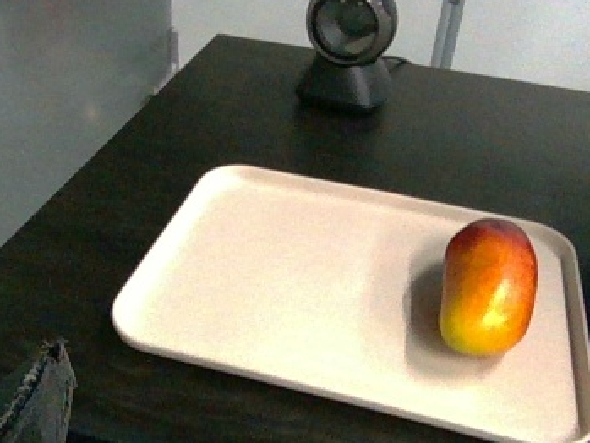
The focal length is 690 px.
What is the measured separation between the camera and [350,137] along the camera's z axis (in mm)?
670

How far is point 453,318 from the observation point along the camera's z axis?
0.417m

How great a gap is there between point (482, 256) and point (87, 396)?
0.848 feet

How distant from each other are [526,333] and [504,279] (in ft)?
0.191

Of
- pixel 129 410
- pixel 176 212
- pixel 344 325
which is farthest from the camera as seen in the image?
pixel 176 212

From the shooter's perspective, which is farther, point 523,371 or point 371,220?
point 371,220

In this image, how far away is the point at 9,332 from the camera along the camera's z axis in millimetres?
432

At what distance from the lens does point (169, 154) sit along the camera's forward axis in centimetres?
62.2

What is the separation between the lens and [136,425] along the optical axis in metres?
0.383

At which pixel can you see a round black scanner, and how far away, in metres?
[347, 41], 0.685 metres

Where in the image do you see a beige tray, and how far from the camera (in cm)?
(284, 278), 49.1 cm

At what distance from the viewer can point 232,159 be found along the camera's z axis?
2.035 feet

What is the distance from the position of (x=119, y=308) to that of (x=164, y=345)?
0.044 meters

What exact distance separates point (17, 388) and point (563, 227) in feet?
1.784

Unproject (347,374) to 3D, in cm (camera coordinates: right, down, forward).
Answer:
(3.2, 9.4, 41.8)

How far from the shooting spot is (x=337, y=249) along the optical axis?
20.53 inches

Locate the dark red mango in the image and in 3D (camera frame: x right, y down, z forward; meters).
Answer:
(487,284), at (0.119, 0.039, 0.420)

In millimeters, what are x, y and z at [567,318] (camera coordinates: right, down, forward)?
(189, 68, 473)

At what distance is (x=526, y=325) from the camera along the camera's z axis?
16.65 inches

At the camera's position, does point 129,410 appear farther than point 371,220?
No
